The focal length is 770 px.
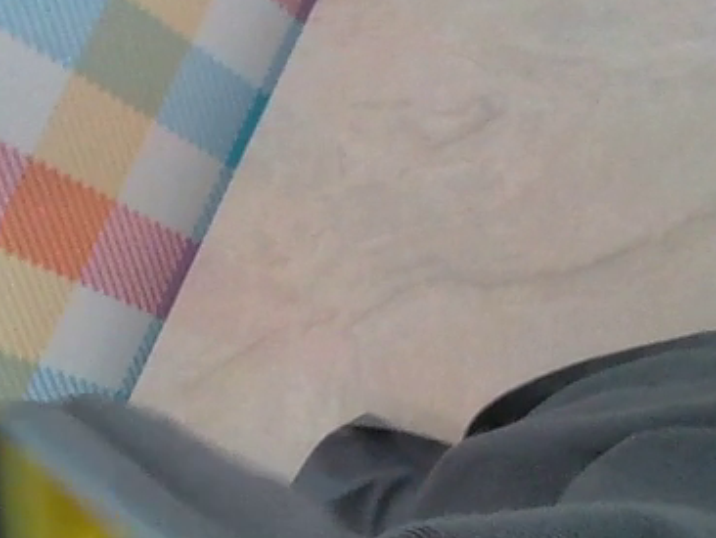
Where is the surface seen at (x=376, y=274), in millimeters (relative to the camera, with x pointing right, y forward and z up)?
(12, 519, -5)

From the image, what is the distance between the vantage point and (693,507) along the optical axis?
0.245 meters

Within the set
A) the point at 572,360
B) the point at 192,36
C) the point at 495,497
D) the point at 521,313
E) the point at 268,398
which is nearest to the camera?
the point at 495,497

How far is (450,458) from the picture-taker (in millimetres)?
326

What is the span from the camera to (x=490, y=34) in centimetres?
53.9

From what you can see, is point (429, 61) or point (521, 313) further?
point (429, 61)

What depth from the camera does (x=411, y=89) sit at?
58.2 centimetres

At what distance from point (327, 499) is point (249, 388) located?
182 millimetres

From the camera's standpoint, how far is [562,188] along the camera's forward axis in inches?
16.95

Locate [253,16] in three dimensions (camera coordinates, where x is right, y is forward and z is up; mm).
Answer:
(-107, 807, 257)

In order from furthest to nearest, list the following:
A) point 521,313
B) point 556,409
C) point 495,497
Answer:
point 521,313, point 556,409, point 495,497

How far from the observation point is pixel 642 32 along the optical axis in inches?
17.19

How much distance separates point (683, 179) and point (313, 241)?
0.289 meters

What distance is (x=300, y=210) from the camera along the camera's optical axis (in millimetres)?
626

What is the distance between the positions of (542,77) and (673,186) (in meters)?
0.135

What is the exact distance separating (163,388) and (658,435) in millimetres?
493

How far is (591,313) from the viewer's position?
14.97 inches

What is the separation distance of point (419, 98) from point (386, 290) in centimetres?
15.3

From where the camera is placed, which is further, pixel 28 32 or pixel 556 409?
pixel 28 32

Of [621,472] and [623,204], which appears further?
[623,204]

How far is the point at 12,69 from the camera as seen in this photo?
67.8cm

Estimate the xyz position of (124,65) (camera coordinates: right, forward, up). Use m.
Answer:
(-0.220, 0.735, 0.190)

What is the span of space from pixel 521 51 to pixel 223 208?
335mm
